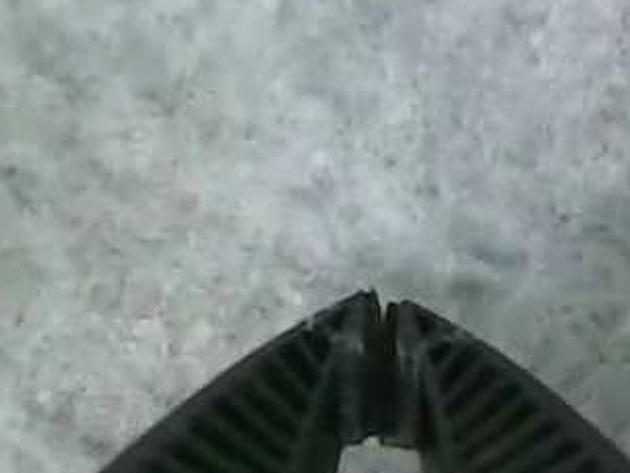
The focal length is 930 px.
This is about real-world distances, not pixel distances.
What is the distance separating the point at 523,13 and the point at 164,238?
0.056 meters

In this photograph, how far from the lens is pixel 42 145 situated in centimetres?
12.1

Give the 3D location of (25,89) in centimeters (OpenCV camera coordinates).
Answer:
(-3.5, -1.8, 12.0)

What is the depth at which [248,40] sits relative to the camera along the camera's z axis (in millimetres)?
120

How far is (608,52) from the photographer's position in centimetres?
12.2

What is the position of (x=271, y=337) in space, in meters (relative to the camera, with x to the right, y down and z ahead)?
(-0.006, 0.013, 0.127)

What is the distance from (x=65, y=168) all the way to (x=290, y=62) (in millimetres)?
31

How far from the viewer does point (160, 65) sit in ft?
0.393

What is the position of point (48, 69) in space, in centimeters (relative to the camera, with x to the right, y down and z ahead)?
(-3.2, -2.1, 11.9)

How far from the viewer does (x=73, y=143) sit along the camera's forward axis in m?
0.121

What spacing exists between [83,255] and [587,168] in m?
0.067

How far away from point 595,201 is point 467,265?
0.066 ft

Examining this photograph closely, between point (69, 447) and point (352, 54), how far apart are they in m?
0.062

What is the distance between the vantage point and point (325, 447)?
0.111 meters

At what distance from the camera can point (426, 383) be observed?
111 millimetres

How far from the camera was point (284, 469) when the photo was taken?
10.1 cm

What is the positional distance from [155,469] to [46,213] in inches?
1.58

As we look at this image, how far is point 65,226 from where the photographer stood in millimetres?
123
